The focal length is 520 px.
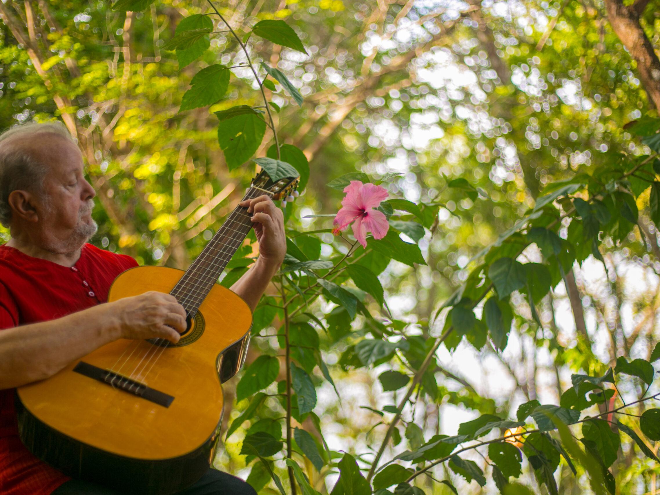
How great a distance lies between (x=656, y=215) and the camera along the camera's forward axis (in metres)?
1.40

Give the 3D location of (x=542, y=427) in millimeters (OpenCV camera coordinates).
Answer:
(414, 351, 1019)

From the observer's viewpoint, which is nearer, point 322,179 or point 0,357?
point 0,357

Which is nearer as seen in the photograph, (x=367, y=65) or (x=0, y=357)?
(x=0, y=357)

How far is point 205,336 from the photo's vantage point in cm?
109

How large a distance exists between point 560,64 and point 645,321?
1.81 meters

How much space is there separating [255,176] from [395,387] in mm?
717

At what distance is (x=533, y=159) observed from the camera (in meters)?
3.22

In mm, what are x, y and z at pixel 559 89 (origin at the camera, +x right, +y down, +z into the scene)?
(1341, -925, 3054)

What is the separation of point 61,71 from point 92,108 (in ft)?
0.93

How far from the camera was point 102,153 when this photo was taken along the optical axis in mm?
3364

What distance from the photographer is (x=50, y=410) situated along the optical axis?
0.87 meters

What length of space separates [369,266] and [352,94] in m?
3.17

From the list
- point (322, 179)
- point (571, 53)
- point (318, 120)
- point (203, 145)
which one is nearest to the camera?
point (571, 53)

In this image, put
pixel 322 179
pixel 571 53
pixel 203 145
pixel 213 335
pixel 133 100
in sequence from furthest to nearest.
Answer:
pixel 322 179, pixel 203 145, pixel 133 100, pixel 571 53, pixel 213 335

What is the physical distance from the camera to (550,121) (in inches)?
120

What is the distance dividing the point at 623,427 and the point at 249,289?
0.89m

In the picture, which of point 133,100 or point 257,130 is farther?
point 133,100

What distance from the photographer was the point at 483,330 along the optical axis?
1541mm

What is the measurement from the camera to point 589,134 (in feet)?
9.39

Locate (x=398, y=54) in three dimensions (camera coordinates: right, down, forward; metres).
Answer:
(0.63, -1.79, 4.84)

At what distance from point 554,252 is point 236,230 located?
2.72 feet

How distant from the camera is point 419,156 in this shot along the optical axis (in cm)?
608
